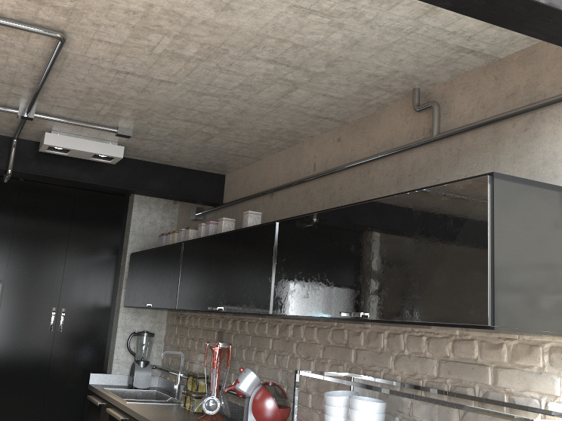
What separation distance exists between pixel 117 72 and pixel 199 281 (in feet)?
4.60

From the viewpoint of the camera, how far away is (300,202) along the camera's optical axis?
144 inches

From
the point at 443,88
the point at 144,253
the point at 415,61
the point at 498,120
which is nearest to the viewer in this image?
the point at 498,120

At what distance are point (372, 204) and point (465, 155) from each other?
17.8 inches

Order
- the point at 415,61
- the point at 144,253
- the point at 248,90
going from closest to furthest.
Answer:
1. the point at 415,61
2. the point at 248,90
3. the point at 144,253

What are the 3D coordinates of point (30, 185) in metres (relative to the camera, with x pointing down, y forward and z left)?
(-0.19, 5.21, 1.98)

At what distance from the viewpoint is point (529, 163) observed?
2246 millimetres

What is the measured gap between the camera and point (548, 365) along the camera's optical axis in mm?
2100

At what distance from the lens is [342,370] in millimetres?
3084

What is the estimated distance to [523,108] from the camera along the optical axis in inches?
87.6

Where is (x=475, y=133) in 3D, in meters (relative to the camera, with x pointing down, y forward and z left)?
(-0.28, 2.49, -0.72)

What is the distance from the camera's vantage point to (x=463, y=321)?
188 cm

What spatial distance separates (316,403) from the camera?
3.24 meters

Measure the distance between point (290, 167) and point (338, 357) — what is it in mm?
1167

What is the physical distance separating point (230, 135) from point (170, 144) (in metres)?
0.49

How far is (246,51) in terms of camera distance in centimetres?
251

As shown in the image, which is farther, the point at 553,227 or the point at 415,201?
the point at 415,201

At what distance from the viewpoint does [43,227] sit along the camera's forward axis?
522cm

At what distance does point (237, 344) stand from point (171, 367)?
122cm

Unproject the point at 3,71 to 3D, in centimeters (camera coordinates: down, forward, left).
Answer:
(-62, 291, 125)

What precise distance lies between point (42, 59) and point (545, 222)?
6.68 feet

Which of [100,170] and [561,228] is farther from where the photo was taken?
[100,170]

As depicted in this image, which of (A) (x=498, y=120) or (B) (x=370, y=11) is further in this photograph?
(A) (x=498, y=120)
